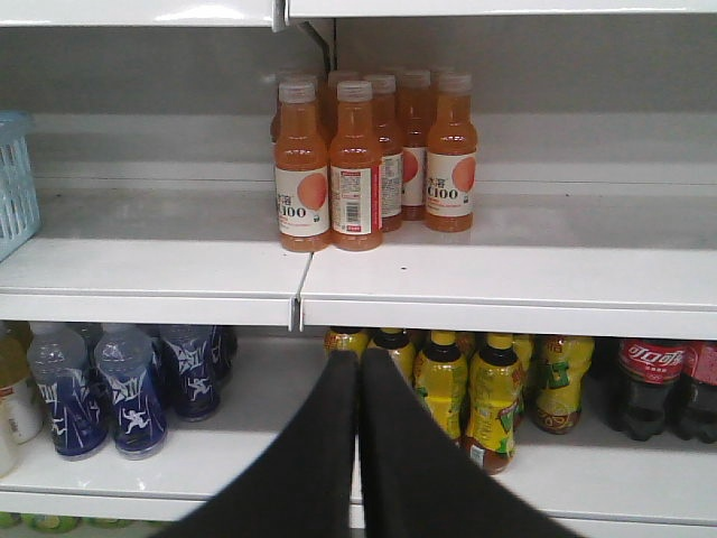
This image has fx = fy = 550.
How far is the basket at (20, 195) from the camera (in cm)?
66.5
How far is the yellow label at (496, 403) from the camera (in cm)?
67.5
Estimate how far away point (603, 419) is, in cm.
81.9
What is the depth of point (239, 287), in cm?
60.0
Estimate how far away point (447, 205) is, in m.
0.71
